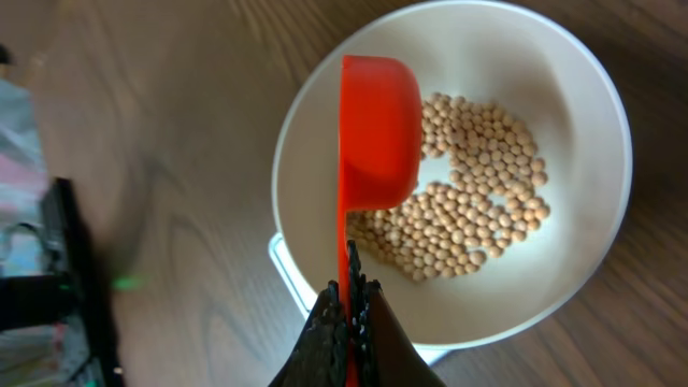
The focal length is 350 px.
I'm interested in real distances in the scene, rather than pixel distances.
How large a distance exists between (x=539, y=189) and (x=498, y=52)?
0.077 metres

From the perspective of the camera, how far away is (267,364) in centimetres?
30.9

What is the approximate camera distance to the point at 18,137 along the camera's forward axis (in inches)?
31.66

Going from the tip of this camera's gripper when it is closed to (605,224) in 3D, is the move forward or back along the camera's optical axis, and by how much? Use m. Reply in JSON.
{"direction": "forward", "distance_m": 0.032}

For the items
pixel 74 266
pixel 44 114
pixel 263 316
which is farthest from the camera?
pixel 44 114

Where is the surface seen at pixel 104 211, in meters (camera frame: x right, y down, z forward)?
(-0.330, 0.028, 0.485)

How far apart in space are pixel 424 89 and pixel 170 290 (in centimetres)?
34.6

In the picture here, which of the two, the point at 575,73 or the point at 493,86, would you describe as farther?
the point at 493,86

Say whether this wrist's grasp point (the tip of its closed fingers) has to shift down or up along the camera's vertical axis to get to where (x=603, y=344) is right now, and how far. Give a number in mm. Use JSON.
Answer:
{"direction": "down", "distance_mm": 53}

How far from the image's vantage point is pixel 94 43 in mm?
587

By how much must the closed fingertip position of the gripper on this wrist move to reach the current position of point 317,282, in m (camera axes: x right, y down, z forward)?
(-0.012, 0.013, 0.090)

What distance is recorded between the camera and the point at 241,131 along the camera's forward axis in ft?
1.222

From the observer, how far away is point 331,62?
196mm

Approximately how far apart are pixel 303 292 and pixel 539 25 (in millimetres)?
236

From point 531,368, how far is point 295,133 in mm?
203

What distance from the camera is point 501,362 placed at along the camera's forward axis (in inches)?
8.69

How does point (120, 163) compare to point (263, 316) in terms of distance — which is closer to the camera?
point (263, 316)

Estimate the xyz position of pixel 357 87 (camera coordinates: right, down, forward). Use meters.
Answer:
(0.005, -0.033, 0.111)

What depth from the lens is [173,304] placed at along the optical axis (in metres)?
0.383

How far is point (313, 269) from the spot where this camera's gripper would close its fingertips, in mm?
97

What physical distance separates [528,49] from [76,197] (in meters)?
0.621

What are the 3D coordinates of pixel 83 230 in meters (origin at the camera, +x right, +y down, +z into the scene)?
(-0.376, 0.057, 0.505)

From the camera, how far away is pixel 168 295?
38.9cm

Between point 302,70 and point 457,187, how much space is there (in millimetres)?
208

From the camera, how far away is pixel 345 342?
0.071m

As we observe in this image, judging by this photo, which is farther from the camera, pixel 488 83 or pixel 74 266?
pixel 74 266

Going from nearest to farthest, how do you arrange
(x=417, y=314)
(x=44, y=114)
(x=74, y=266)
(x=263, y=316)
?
(x=417, y=314)
(x=263, y=316)
(x=74, y=266)
(x=44, y=114)
